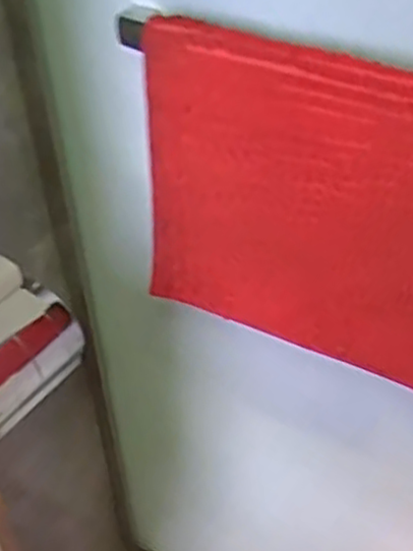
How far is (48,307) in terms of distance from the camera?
36.09 inches

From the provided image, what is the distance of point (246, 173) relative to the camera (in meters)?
0.723

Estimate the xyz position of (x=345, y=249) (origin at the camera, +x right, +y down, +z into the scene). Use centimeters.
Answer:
(13.3, -2.4, 70.3)

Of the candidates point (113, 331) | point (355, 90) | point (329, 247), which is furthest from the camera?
point (113, 331)

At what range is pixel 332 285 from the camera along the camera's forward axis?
740mm

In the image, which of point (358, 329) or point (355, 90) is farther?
point (358, 329)

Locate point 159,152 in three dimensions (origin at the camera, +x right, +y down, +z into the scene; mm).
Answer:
(-49, -127, 807)

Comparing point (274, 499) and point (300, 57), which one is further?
point (274, 499)

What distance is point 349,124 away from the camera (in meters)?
0.636

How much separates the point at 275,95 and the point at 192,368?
1.556ft

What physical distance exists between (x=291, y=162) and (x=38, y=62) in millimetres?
362

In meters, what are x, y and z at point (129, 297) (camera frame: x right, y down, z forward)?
(-0.105, 0.032, 1.025)

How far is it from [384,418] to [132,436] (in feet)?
1.503

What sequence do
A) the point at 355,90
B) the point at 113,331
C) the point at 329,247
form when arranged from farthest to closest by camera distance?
the point at 113,331 > the point at 329,247 > the point at 355,90

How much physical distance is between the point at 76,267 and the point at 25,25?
12.72 inches

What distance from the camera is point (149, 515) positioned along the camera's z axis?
4.297ft

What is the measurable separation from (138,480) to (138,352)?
310 mm

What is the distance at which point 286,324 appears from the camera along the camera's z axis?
817mm

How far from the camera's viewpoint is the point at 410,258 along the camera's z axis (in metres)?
0.674

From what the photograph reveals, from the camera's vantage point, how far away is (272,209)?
727 mm

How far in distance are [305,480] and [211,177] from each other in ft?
1.616

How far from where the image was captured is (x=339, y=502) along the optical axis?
3.340ft

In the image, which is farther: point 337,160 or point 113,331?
point 113,331
